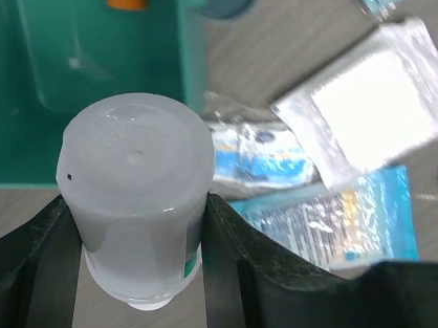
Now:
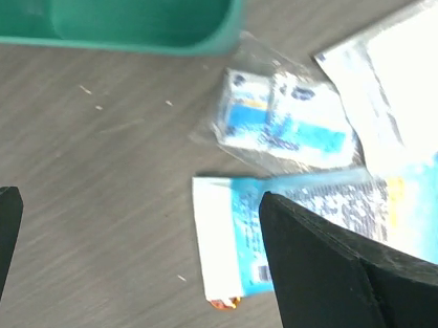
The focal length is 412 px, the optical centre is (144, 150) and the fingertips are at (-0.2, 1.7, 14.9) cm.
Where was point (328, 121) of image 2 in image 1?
[287, 154]
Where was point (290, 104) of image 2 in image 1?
[255, 145]
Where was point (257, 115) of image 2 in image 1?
[229, 155]
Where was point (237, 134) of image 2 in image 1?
[216, 173]
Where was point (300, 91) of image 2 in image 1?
[261, 135]
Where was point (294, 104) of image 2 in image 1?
[258, 145]
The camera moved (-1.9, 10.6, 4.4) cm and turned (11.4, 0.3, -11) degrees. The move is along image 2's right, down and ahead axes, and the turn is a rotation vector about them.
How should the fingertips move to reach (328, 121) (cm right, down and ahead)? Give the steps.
Same point in image 1: (287, 154)
Lens distortion: small
Without the rotation = (287, 154) rotated by (-11.4, -0.3, 11) degrees = (277, 265)
Shift in y = 265 - 121 = 144 px
Pixels from centre = 265 - 150 = 115 px
Depth = (focal length * move down - pixels from centre * move ahead) / shift = (412 * 10.6 - 115 * 4.4) / 144 = (4367.2 - 506) / 144 = 3861.2 / 144 = 26.8 cm
Right of the camera = (x - centre x) * depth / focal length = (328 - 144) * 26.8 / 412 = 12.0 cm
Down from the camera = (y - centre y) * depth / focal length = (121 - 150) * 26.8 / 412 = -1.9 cm
From the fingertips = (right, down, depth) - fingertips = (12.0, -1.9, 26.8) - (-0.2, 1.7, 14.9) = (12.2, -3.6, 11.9) cm
Would the fingertips close on that exact spot? no
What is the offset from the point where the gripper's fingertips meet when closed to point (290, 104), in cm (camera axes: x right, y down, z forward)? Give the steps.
Same point in image 1: (255, 145)
Lens distortion: small
Without the rotation = (255, 145) rotated by (-11.4, -0.3, 11) degrees = (246, 249)
Shift in y = 249 - 104 = 145 px
Pixels from centre = 249 - 150 = 99 px
Depth = (focal length * move down - pixels from centre * move ahead) / shift = (412 * 10.6 - 99 * 4.4) / 145 = (4367.2 - 435.6) / 145 = 3931.6 / 145 = 27.1 cm
Right of the camera = (x - centre x) * depth / focal length = (290 - 144) * 27.1 / 412 = 9.6 cm
Down from the camera = (y - centre y) * depth / focal length = (104 - 150) * 27.1 / 412 = -3.0 cm
From the fingertips = (right, down, depth) - fingertips = (9.6, -3.0, 27.1) - (-0.2, 1.7, 14.9) = (9.8, -4.7, 12.2) cm
Would the fingertips close on that exact spot? no
